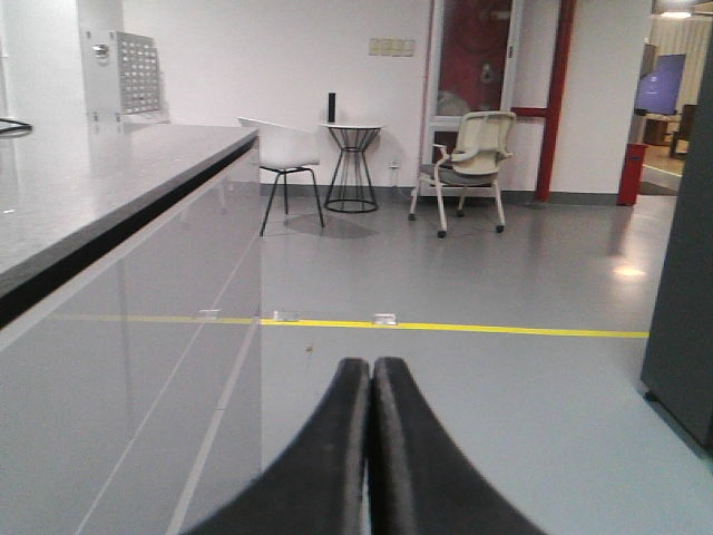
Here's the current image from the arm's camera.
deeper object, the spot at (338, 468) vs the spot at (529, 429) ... the spot at (529, 429)
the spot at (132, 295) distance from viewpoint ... 56cm
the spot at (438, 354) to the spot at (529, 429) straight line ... 54cm
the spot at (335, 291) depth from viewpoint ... 292cm
